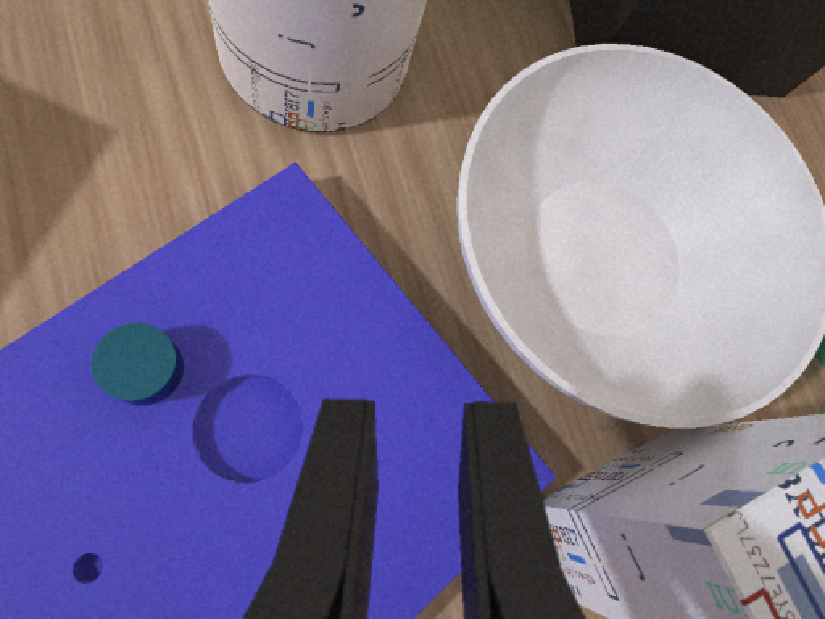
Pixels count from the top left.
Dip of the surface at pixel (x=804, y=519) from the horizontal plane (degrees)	0 deg
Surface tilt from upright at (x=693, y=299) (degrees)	60 deg
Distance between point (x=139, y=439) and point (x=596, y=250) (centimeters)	17.7cm
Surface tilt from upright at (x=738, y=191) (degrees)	45 deg
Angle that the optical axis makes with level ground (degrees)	72 deg
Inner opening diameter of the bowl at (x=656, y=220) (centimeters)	13.4cm
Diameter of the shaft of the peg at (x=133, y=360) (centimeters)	2.2cm
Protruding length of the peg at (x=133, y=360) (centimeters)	1.4cm
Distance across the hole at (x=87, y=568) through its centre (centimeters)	0.8cm
